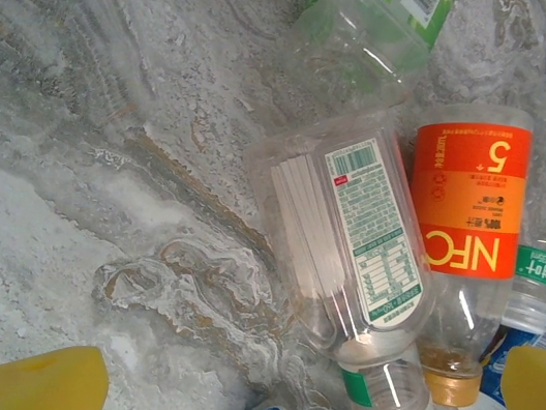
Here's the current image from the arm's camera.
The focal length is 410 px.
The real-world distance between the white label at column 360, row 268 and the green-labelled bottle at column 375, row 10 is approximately 106 millimetres.
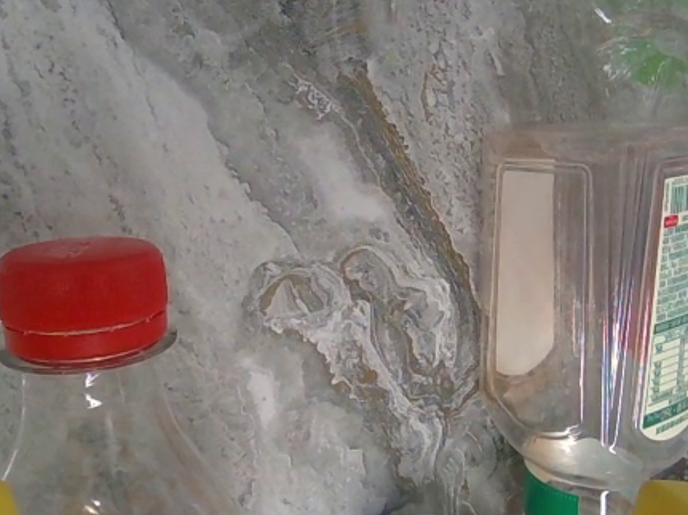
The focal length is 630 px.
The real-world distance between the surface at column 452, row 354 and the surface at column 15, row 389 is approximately 135 millimetres.
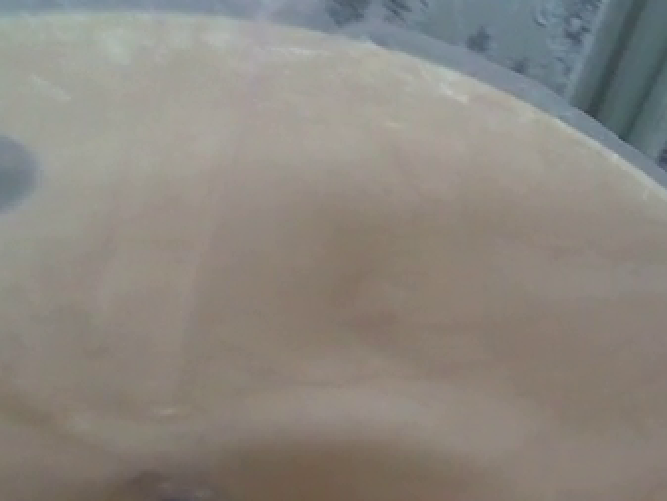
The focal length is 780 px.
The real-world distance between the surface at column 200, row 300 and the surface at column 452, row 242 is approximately 87 millimetres.
